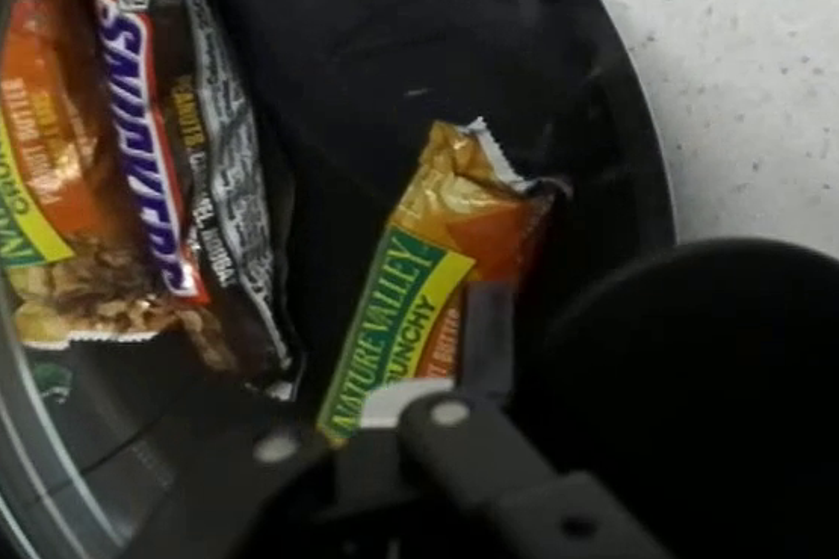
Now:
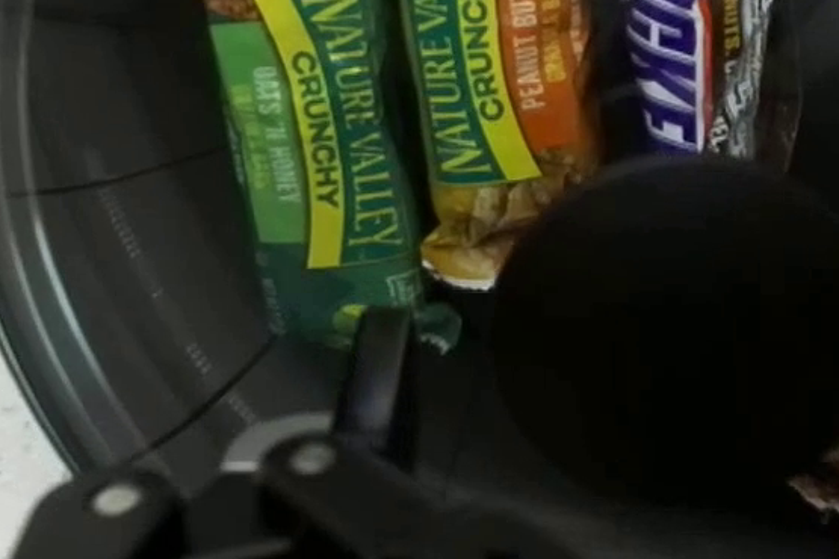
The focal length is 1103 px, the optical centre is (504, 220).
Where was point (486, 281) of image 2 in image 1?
[69, 342]
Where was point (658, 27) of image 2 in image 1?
[124, 133]
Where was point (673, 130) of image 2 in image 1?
[150, 214]
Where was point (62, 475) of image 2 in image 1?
out of view
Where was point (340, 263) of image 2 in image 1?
out of view
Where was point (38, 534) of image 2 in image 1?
on the gripper
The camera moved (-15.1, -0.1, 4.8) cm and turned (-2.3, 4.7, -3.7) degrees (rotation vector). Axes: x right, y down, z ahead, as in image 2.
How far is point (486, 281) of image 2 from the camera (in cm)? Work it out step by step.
Same point in image 1: (69, 342)
Lens distortion: small
Corrected for the turn = (69, 342) rotated by (2.3, -4.7, 3.7) degrees = (-44, 269)
Shift in x = -44 - 486 = -530 px
Pixels from centre = -44 - 504 = -548 px
Depth = (focal length * move right - pixels from centre * move ahead) / shift = (1103 * (-15.1) - (-548) * 4.8) / (-530) = (-16655.3 - (-2630.4)) / (-530) = -14024.9 / (-530) = 26.5 cm
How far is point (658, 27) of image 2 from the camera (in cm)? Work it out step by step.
Same point in image 1: (124, 133)
Lens distortion: small
Corrected for the turn = (124, 133) rotated by (2.3, -4.7, 3.7) degrees = (26, 56)
Shift in x = 26 - 658 = -632 px
Pixels from centre = 26 - 504 = -478 px
Depth = (focal length * move right - pixels from centre * move ahead) / shift = (1103 * (-15.1) - (-478) * 4.8) / (-632) = (-16655.3 - (-2294.4)) / (-632) = -14360.9 / (-632) = 22.7 cm
